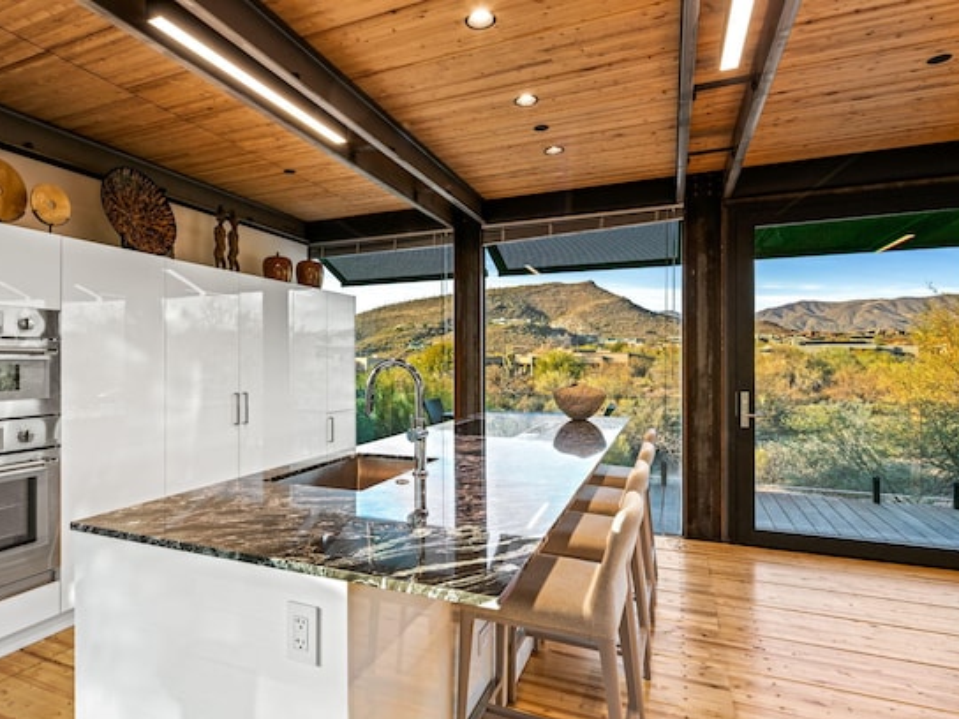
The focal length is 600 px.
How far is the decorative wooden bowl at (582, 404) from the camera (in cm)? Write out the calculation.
Edge pixels: (553, 398), (606, 398)
Real size ≈ 32.3 cm
Size in the image = 606 − 553 = 53 px
Depth = focal length × real size / size in the image = 600 × 32.3 / 53 = 365.7 cm
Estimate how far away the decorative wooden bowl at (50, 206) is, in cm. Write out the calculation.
Edge pixels: (50, 183), (50, 229)
Real size ≈ 24.2 cm
Size in the image = 229 − 183 = 46 px
Depth = focal length × real size / size in the image = 600 × 24.2 / 46 = 315.7 cm
